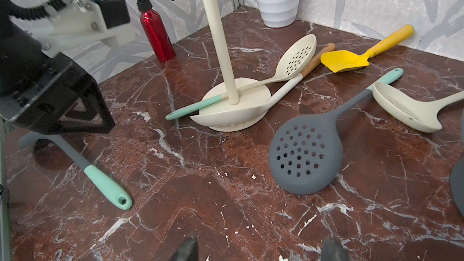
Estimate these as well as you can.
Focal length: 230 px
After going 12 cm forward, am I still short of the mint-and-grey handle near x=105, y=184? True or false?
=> True.
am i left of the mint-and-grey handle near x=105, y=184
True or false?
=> False.
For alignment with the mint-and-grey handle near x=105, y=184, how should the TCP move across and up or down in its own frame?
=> Left: 22.7 cm and down: 14.6 cm.
